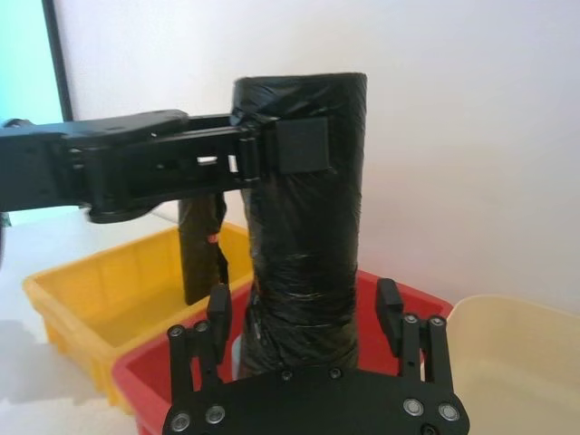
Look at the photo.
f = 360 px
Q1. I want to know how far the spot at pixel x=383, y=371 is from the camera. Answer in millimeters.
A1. Close to 342 mm.

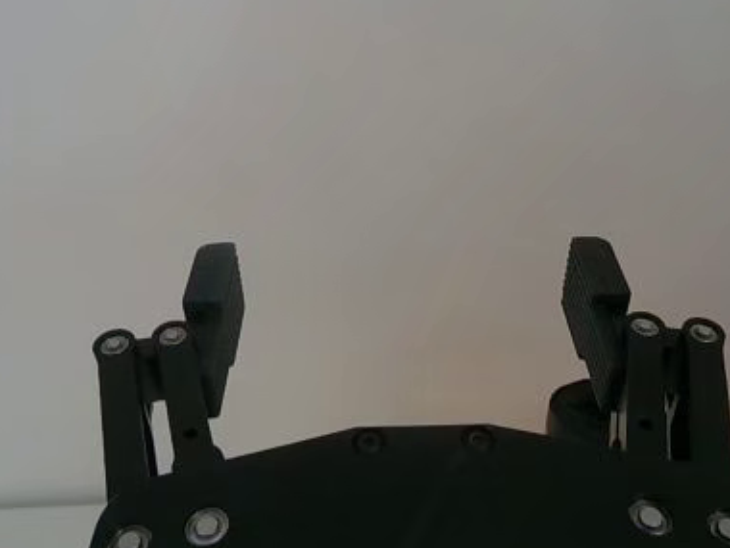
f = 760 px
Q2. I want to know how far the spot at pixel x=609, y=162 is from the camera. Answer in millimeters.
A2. Close to 401 mm.

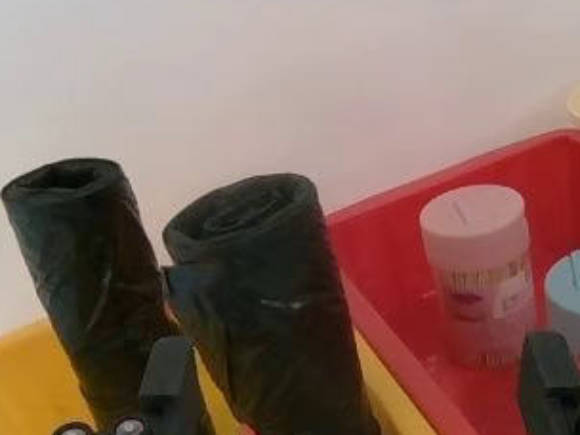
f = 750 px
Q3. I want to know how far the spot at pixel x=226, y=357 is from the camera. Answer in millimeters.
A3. Close to 222 mm.

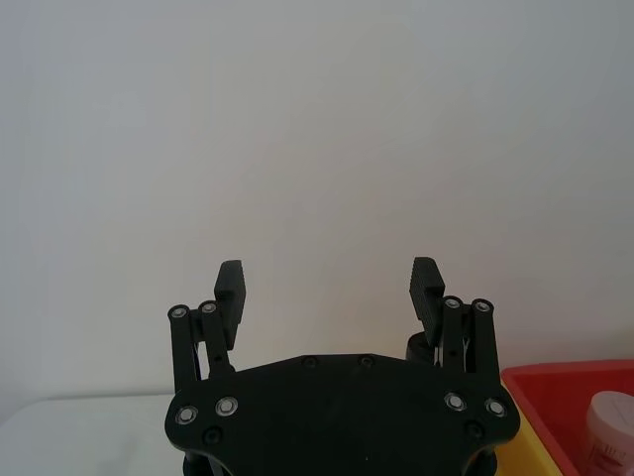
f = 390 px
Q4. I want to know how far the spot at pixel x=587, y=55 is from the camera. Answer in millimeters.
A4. Close to 365 mm.

